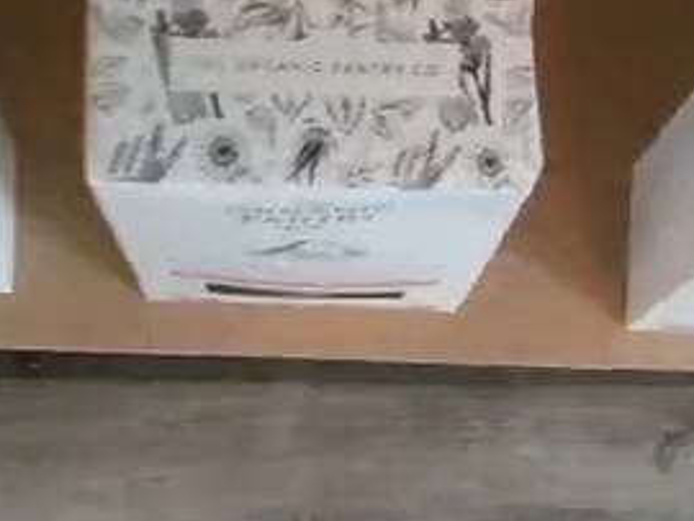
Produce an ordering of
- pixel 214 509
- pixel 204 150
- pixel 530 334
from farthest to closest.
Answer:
1. pixel 214 509
2. pixel 530 334
3. pixel 204 150

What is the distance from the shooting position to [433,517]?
0.65 m

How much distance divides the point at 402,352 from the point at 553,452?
0.337 feet

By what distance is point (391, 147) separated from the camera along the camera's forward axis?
417mm

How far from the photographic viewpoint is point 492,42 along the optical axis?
42.0 centimetres

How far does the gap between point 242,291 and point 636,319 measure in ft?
0.49

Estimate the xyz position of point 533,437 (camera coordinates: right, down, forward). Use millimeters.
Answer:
(80, 75, 656)

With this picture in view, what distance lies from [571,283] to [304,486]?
14.4 cm

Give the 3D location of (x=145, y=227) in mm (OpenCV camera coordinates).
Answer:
(-59, -10, 461)

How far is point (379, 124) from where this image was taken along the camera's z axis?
0.42m

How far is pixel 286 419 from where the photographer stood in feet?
2.15

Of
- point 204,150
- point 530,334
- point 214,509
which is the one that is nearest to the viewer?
point 204,150

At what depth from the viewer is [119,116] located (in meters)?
0.42

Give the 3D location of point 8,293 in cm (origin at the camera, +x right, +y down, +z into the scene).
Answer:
(-12.7, 1.3, 59.0)

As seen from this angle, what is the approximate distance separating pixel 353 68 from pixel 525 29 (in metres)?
0.05

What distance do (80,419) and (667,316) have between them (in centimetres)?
24.9

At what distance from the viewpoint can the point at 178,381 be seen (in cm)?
65.5

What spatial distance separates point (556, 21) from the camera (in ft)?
2.04

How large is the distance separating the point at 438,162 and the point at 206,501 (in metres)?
0.27

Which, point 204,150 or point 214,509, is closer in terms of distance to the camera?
point 204,150

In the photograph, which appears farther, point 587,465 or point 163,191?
point 587,465

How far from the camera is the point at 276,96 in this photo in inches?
16.47
